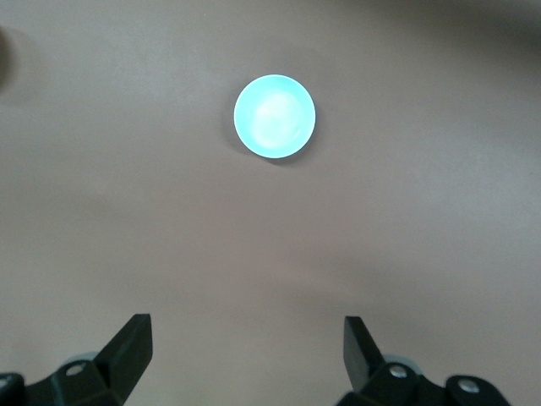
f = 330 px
### Can I get the width of the blue bowl at x=275, y=110?
Roughly 122mm.

### distance camera the blue bowl at x=275, y=110
Roughly 517mm.

